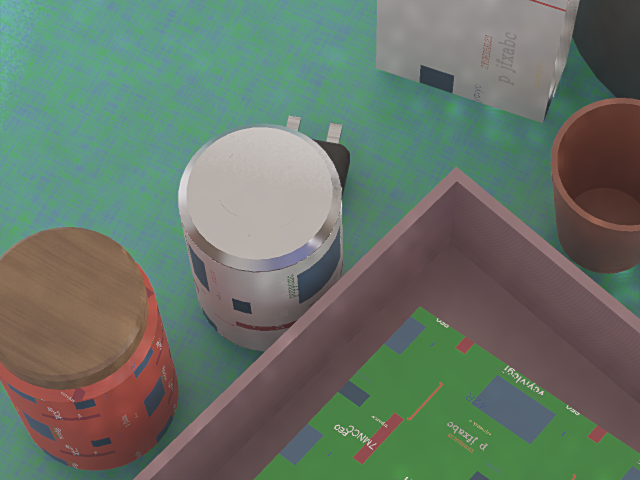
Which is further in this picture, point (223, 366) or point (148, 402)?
point (223, 366)

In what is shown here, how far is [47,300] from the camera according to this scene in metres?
0.771

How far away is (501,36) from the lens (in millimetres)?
883

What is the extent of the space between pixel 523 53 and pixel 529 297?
0.395 ft

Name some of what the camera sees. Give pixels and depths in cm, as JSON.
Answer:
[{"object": "jar", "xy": [84, 349], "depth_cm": 76.2}]

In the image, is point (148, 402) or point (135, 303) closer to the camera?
point (135, 303)

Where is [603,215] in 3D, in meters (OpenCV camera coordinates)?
(0.145, -0.013, 0.918)

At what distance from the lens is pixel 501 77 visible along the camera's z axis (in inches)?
36.13

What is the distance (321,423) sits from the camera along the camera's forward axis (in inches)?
31.65

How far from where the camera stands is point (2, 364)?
0.773m

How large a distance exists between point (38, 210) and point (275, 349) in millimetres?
181

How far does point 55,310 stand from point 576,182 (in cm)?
28.7

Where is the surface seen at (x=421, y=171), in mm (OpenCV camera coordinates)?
(53, -36, 935)

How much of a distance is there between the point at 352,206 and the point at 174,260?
9.6 centimetres

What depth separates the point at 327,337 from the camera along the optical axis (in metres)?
0.858

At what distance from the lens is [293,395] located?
881 mm

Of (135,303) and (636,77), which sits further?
(636,77)

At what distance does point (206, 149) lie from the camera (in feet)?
2.687
